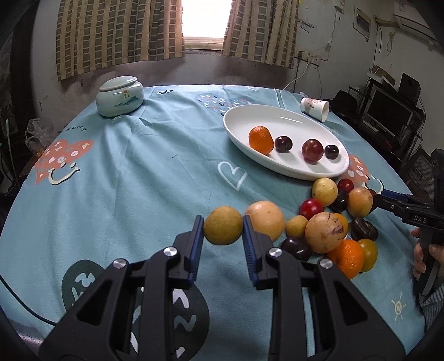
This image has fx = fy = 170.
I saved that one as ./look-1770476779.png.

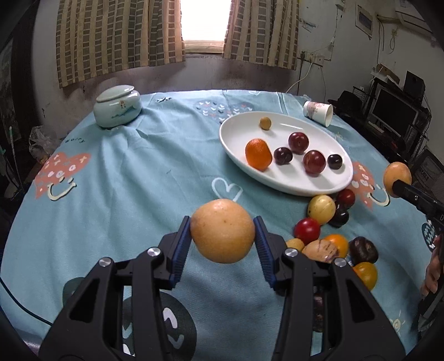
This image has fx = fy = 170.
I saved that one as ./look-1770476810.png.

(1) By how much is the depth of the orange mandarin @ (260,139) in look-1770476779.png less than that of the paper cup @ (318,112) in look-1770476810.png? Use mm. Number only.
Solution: 174
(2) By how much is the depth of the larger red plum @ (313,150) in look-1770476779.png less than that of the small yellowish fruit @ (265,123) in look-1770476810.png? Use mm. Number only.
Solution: 98
